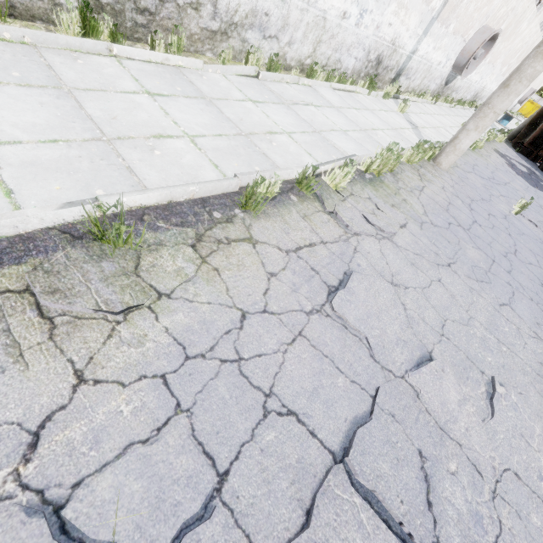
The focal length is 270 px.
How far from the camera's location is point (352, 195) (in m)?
4.38

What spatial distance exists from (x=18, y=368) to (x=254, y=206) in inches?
92.1

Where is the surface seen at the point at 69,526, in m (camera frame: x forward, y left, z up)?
(1.25, 0.92, -1.17)

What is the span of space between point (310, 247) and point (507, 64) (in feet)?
95.4

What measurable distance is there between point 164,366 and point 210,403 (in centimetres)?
39

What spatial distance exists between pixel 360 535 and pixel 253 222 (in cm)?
265

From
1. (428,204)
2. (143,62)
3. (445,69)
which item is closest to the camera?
(143,62)

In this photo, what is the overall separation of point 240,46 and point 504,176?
34.3ft

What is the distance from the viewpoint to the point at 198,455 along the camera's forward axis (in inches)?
61.2

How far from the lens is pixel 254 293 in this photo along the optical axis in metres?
2.44

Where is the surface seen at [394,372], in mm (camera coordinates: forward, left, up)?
(2523, -1147, -934)

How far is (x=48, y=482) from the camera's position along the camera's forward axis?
130 centimetres

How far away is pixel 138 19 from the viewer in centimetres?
452

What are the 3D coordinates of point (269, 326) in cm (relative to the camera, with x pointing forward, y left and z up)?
(230, 2, -46)

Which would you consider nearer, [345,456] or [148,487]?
[148,487]

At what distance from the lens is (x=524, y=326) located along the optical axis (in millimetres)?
3973

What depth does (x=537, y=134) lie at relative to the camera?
1590cm

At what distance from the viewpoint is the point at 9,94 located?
2.77 metres

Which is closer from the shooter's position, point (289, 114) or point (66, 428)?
point (66, 428)

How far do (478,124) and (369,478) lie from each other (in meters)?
8.18

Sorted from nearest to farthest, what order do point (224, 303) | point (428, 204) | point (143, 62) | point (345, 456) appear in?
point (345, 456) < point (224, 303) < point (143, 62) < point (428, 204)

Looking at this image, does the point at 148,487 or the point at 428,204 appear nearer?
the point at 148,487

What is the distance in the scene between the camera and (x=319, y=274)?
9.62 feet
